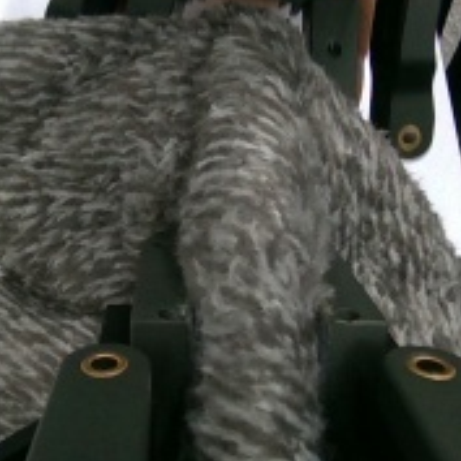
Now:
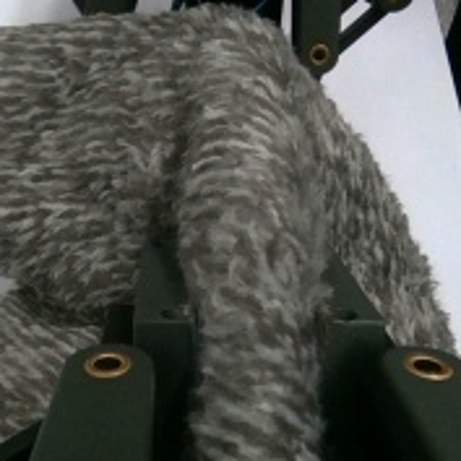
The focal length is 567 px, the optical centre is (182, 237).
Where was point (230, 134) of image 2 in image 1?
moved
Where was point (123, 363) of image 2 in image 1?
on the gripper
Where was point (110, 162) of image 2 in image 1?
moved
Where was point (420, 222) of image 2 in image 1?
hidden
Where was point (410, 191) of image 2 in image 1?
hidden
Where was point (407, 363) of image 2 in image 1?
on the gripper
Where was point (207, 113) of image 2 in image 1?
moved
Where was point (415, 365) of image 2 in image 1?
on the gripper
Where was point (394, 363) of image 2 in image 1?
on the gripper
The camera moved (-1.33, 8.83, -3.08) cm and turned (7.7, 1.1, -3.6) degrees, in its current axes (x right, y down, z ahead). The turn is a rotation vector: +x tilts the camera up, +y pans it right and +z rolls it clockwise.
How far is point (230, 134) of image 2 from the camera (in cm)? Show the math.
In image 1: it moved, so can't triangulate
Depth ≈ 8.6 cm
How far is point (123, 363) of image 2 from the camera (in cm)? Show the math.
In image 1: it moves with the camera, so can't triangulate
Depth ≈ 7.2 cm
